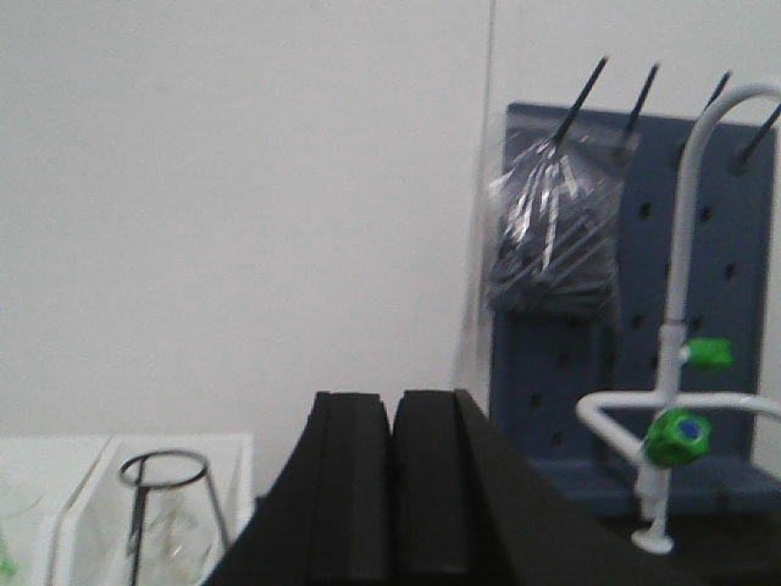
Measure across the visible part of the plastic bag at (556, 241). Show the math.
True size: about 23.2 cm
Opposite edges: (548, 314), (568, 134)
Size in pixels = sqrt((568 - 548)^2 + (314 - 134)^2) = 181 px
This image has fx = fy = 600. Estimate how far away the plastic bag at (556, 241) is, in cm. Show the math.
Depth = focal length * true size / size in pixels = 600 * 23.2 / 181 = 76.9 cm
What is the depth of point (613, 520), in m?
0.780
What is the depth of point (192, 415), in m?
0.770
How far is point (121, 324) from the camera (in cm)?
74.1
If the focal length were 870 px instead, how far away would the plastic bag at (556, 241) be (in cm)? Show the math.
Depth = focal length * true size / size in pixels = 870 * 23.2 / 181 = 111.5 cm
